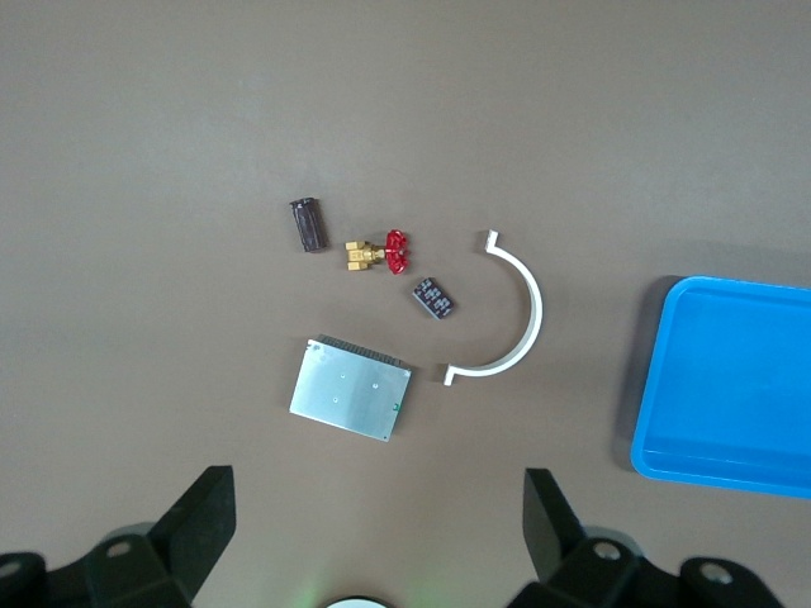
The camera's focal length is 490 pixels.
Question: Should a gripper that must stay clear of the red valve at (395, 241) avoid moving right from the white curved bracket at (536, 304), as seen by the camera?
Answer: No.

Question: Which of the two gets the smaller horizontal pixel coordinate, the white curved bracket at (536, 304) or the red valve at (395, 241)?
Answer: The red valve.

